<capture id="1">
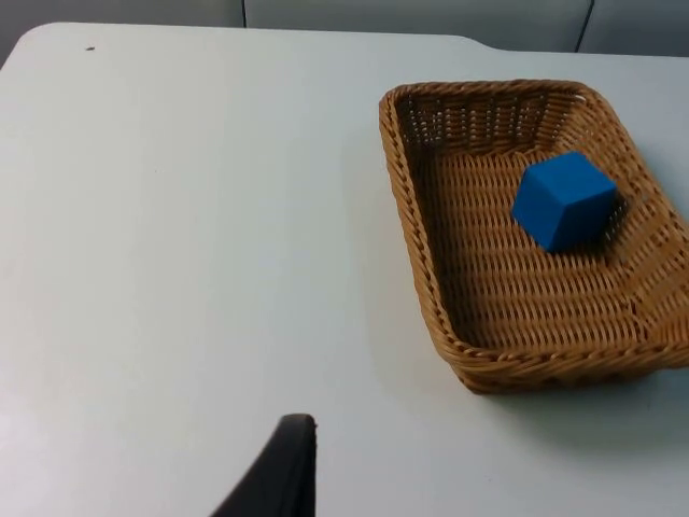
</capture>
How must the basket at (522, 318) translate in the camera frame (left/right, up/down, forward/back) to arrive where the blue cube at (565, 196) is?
right: 1 inch, up: 4 inches, forward: 0 inches
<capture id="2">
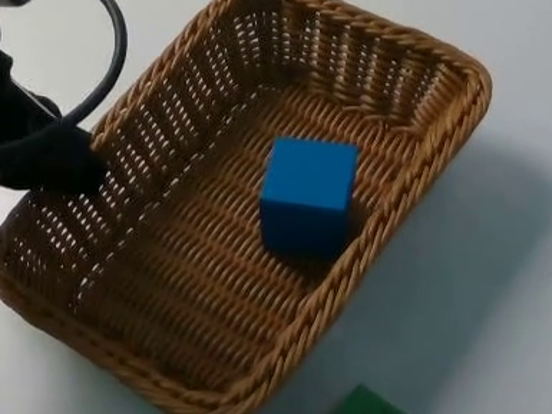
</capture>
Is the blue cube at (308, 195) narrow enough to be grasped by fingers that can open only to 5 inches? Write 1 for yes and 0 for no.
1
